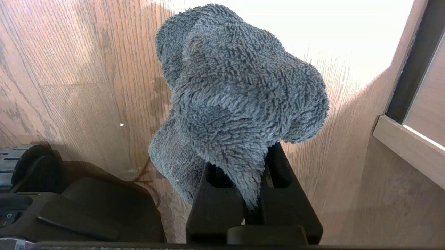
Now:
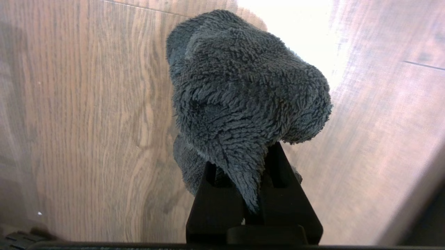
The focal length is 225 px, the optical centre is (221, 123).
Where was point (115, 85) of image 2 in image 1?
out of view
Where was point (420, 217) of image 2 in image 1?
[419, 23]
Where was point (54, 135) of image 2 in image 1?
[125, 34]
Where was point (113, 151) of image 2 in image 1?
hidden
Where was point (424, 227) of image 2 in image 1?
[423, 26]
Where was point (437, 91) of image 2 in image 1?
out of view
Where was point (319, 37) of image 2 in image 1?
out of view
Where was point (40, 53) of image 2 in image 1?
out of view
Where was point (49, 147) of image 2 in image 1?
[122, 49]
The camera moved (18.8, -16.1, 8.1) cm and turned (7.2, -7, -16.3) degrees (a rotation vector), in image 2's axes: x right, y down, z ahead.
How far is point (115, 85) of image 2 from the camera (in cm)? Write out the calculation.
Match in image 1: out of view, so can't triangulate
Depth ~ 31.5 cm
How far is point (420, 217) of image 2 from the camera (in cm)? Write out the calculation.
Match in image 1: (419, 23)
Lens distortion: too large to triangulate
Depth ~ 32.3 cm
